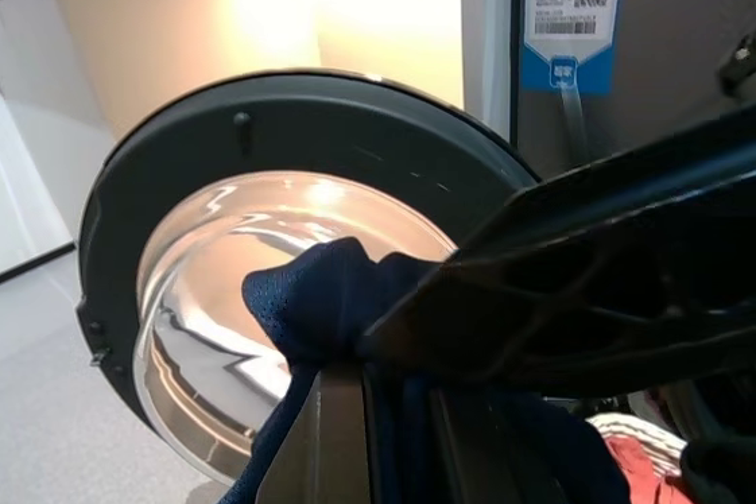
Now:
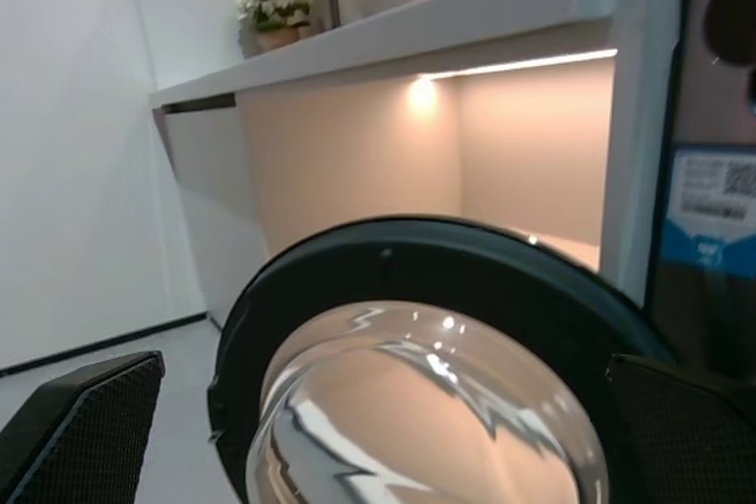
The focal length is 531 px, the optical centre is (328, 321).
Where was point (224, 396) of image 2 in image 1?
[98, 316]
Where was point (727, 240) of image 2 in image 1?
[580, 58]
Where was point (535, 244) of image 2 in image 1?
[398, 86]
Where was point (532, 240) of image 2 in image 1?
[394, 82]
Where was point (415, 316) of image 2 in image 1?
[288, 184]
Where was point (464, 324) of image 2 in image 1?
[340, 186]
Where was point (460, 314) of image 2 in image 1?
[332, 176]
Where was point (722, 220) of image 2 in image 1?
[575, 36]
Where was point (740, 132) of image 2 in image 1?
out of view
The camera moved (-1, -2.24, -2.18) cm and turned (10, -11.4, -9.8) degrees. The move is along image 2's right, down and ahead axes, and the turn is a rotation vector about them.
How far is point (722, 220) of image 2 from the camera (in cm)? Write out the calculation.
Match in image 1: (575, 36)
Lens distortion: too large to triangulate
Estimated depth ≈ 31.8 cm
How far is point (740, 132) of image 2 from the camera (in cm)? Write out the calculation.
Match in image 1: out of view, so can't triangulate
Estimated depth ≈ 29.7 cm
